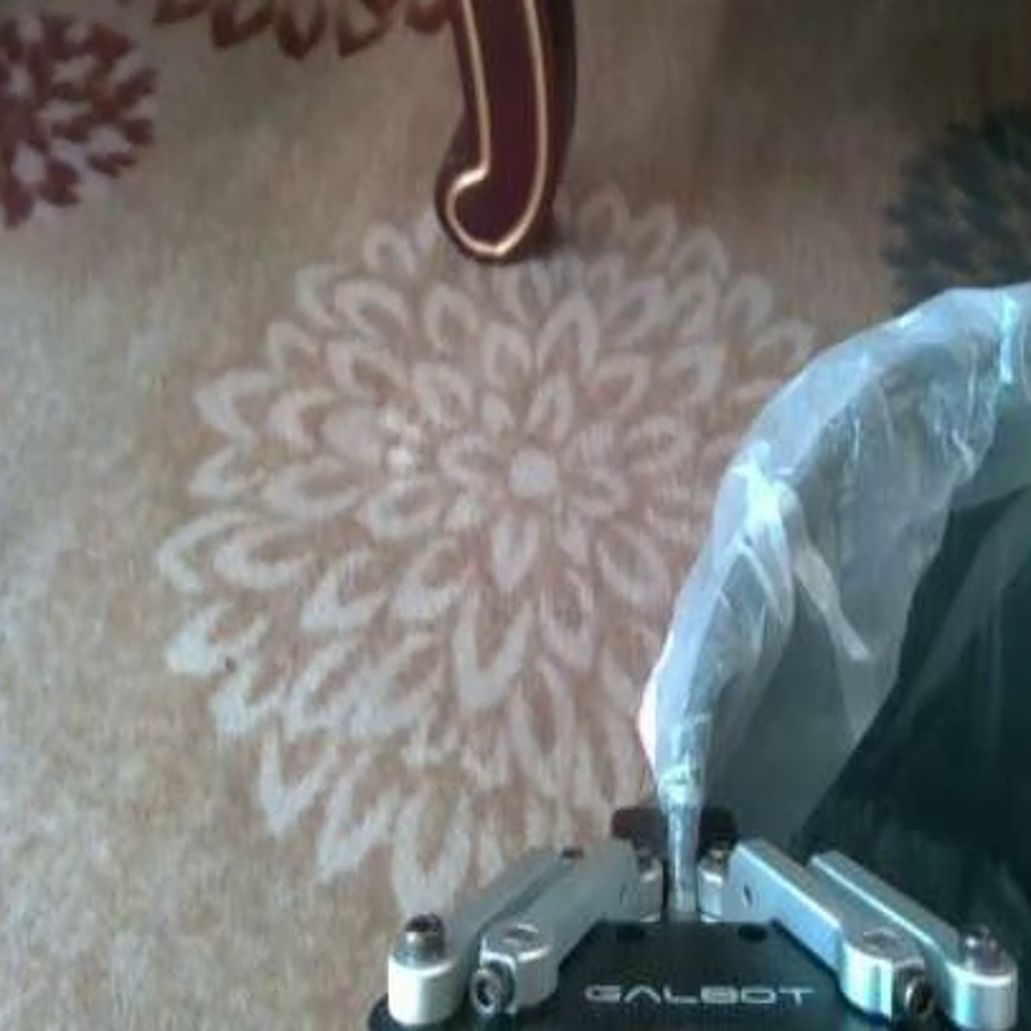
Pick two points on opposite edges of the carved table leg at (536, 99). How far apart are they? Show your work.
Real size ≈ 7.3 cm
Endpoints: (464, 99), (576, 100)
Size in the image = sqrt((576 - 464)^2 + (100 - 99)^2) = 112 px
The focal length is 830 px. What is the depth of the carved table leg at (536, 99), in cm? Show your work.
Distance from the camera = focal length * real size / size in the image = 830 * 7.3 / 112 = 54.1 cm
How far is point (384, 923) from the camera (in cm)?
41.5
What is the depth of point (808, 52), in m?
0.739
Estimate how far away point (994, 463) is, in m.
0.222
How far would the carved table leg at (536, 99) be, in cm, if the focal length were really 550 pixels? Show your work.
Distance from the camera = focal length * real size / size in the image = 550 * 7.3 / 112 = 35.8 cm
